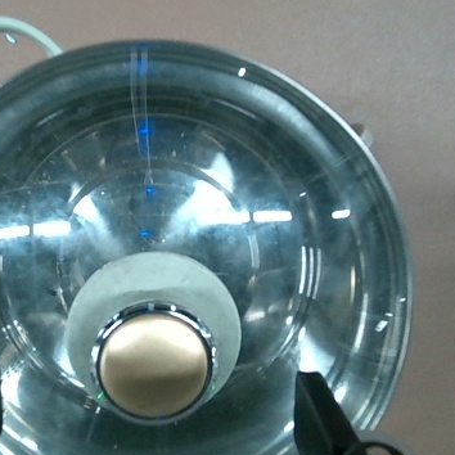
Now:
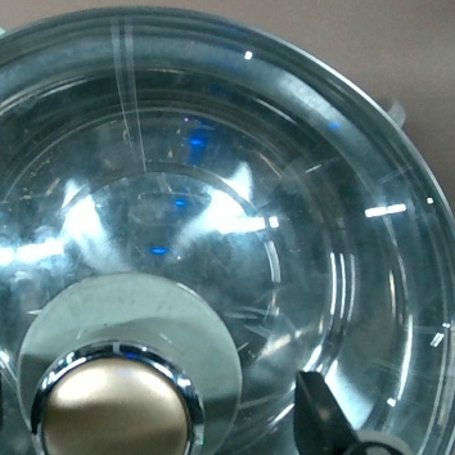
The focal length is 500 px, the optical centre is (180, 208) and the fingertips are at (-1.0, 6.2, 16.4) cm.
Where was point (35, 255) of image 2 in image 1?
[49, 231]
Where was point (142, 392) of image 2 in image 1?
[175, 339]
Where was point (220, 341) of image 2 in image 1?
[227, 307]
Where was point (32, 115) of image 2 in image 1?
[59, 117]
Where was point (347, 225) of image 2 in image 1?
[317, 221]
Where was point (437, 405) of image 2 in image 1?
[376, 380]
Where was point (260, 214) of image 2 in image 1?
[245, 208]
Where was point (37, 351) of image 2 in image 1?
[87, 308]
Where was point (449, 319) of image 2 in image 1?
[393, 307]
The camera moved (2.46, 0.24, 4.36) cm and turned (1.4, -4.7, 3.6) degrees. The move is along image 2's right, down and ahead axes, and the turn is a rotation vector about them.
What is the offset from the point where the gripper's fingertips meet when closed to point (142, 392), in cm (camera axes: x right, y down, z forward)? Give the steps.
In image 1: (175, 339)
Lens distortion: small
Corrected for the turn = (175, 339) rotated by (-1.4, 4.7, -3.6) degrees = (225, 351)
Disparity in x = 225 - 142 = 83 px
Pixels from centre = 225 - 180 = 45 px
Depth = (focal length * move right - pixels from centre * move ahead) / disparity = (500 * 2.46 - 45 * 4.36) / 83 = (1230 - 196.2) / 83 = 1033.8 / 83 = 12.5 cm
Right of the camera = (x - centre x) * depth / focal length = (142 - 180) * 12.5 / 500 = -0.9 cm
Down from the camera = (y - centre y) * depth / focal length = (392 - 208) * 12.5 / 500 = 4.6 cm
From the fingertips = (right, down, depth) - fingertips = (-0.9, 4.6, 12.5) - (-1.0, 6.2, 16.4) = (0.1, -1.6, -3.9) cm
Between the fingers? no
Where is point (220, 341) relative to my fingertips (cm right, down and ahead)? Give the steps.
In image 1: (227, 307)
Lens distortion: small
Corrected for the turn = (227, 307) rotated by (-1.4, 4.7, -3.6) degrees = (276, 316)
Disparity in x = 276 - 220 = 56 px
Pixels from centre = 276 - 180 = 96 px
Depth = (focal length * move right - pixels from centre * move ahead) / disparity = (500 * 2.46 - 96 * 4.36) / 56 = (1230 - 418.56) / 56 = 811.44 / 56 = 14.5 cm
Right of the camera = (x - centre x) * depth / focal length = (220 - 180) * 14.5 / 500 = 1.2 cm
Down from the camera = (y - centre y) * depth / focal length = (341 - 208) * 14.5 / 500 = 3.9 cm
From the fingertips = (right, down, depth) - fingertips = (1.2, 3.9, 14.5) - (-1.0, 6.2, 16.4) = (2.2, -2.3, -1.9) cm
Between the fingers? no
